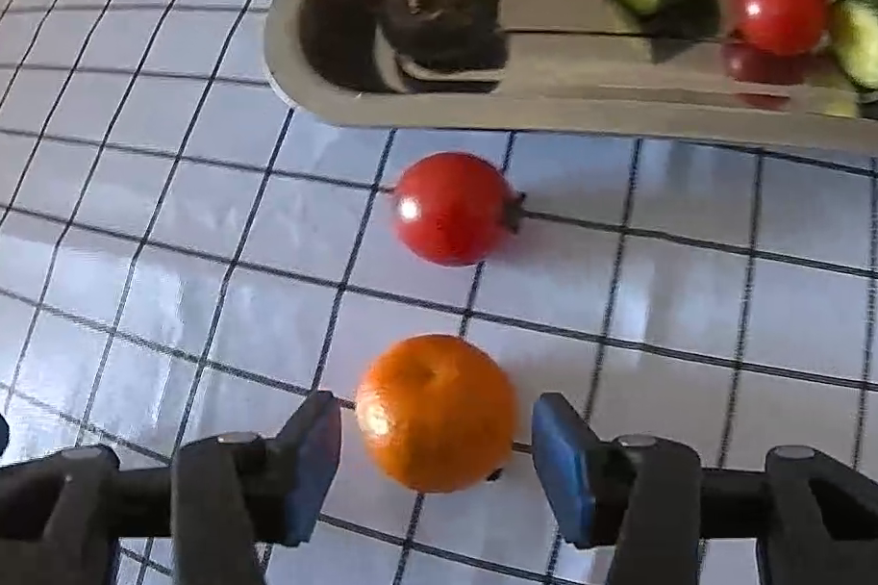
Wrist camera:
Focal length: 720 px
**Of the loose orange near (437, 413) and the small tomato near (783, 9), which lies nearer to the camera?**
loose orange

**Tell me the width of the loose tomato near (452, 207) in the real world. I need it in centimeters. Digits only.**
3.6

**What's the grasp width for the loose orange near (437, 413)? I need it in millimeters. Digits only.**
41

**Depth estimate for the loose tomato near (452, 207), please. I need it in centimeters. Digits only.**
20.2

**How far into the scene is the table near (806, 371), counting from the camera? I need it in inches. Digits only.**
7.5

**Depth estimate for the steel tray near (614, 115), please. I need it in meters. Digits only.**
0.196

